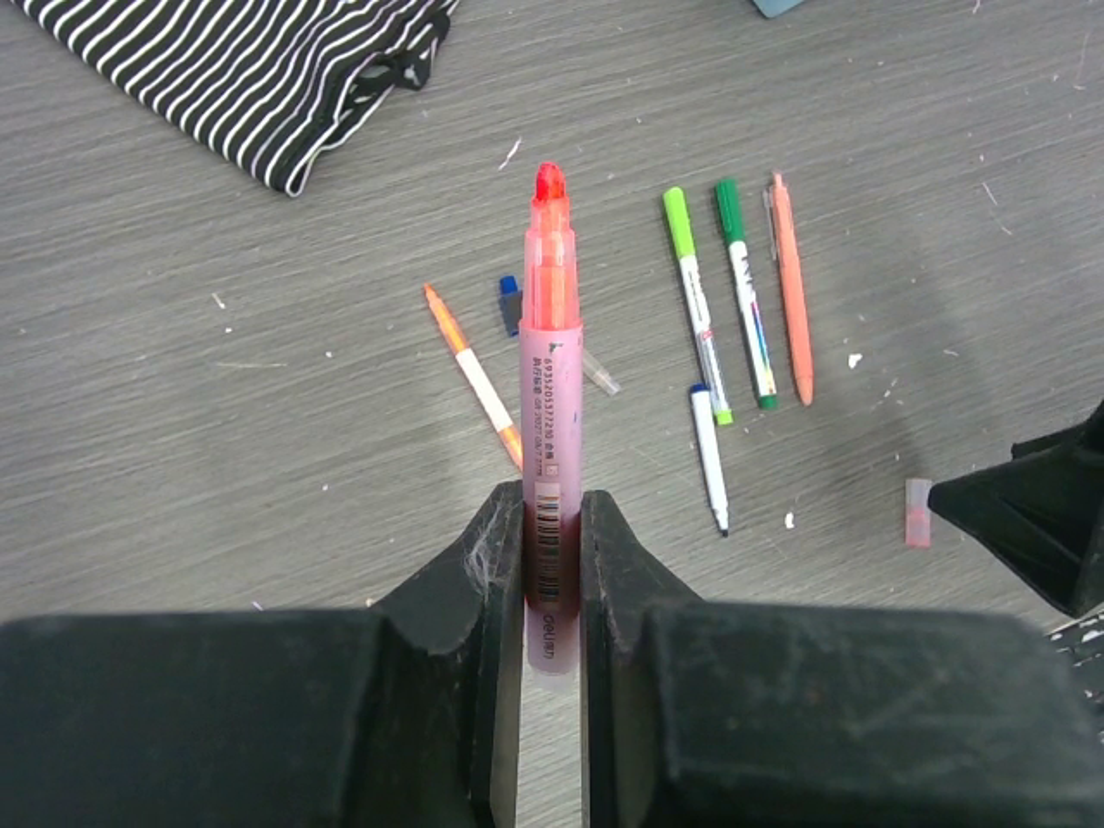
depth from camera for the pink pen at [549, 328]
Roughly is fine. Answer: The pink pen at [549, 328] sits about 11 cm away.
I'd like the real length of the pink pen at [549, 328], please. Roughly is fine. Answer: around 9 cm
